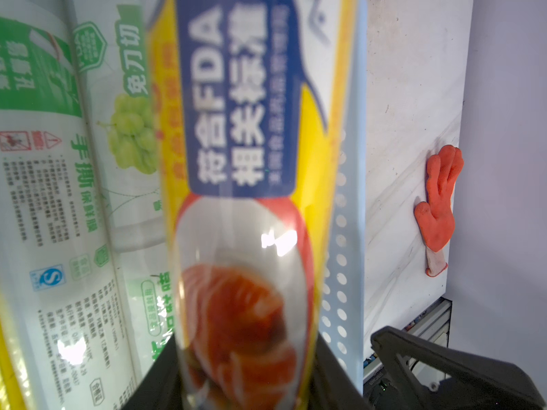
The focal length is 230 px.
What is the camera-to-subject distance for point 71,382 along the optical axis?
0.102 meters

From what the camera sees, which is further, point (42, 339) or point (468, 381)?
point (468, 381)

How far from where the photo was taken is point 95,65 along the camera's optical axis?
98mm

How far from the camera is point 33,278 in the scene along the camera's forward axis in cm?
8.9

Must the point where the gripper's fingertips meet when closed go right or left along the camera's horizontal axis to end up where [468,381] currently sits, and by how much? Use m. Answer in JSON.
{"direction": "right", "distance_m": 0.123}

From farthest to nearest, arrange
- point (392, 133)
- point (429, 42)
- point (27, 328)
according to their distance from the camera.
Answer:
1. point (429, 42)
2. point (392, 133)
3. point (27, 328)

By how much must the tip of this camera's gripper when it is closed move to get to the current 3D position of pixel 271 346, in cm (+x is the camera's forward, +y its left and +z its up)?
(-3.7, -0.9, 1.6)

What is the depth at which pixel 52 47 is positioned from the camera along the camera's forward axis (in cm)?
8.6

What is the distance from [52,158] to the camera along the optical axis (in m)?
0.089

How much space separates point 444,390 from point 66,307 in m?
0.224

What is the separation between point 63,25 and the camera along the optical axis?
0.089m

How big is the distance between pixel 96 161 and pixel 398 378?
8.72 inches

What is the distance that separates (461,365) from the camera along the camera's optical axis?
14.8 centimetres

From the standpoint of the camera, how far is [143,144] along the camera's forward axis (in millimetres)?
110

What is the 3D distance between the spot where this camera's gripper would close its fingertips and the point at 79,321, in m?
0.083

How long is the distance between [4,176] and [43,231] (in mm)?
24

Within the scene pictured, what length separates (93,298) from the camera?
105mm

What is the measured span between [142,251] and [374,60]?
328mm

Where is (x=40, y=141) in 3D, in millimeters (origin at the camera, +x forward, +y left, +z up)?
(86, 97, 25)

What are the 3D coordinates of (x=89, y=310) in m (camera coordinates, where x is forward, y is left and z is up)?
(0.104, 0.090, -0.048)

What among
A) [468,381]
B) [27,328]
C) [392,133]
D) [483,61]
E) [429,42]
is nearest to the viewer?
[27,328]

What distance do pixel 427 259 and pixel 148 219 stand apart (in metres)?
0.504

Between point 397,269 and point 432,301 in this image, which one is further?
point 432,301

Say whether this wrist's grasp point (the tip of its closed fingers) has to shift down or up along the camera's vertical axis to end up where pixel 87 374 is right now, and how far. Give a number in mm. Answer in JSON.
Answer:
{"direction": "down", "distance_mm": 30}

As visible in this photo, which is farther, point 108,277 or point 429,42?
point 429,42

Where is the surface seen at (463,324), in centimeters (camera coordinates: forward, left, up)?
(57.5, -42.7, -25.3)

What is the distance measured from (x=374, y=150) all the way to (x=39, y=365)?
35.8cm
